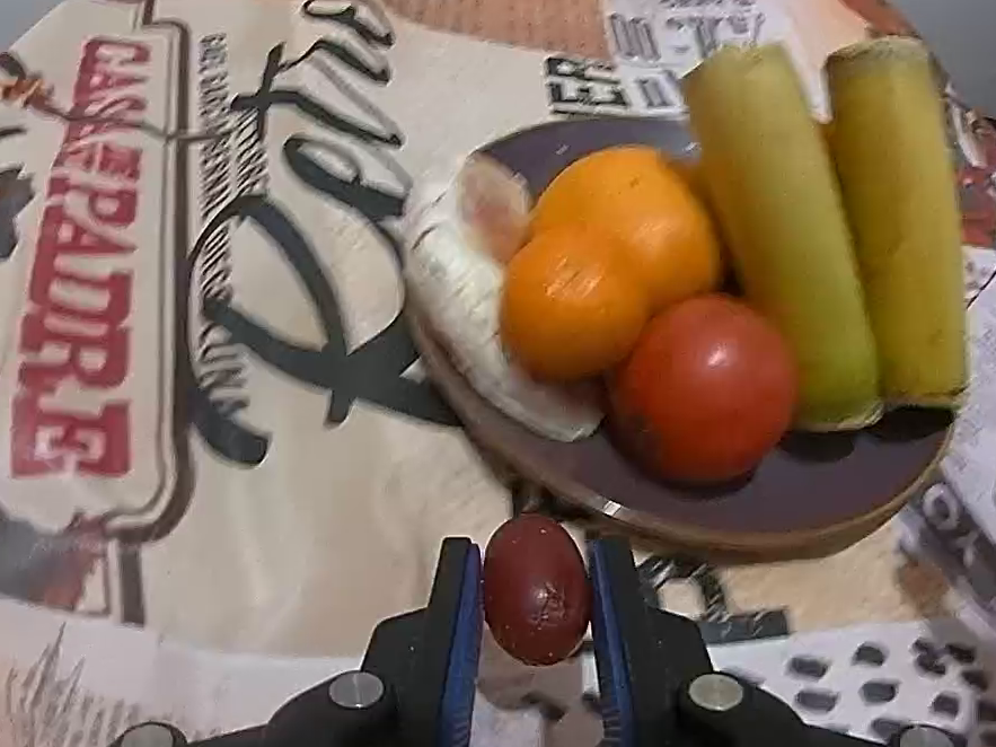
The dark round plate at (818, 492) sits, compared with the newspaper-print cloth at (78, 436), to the right in the photo.
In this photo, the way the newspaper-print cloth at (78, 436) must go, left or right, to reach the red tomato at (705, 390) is right.
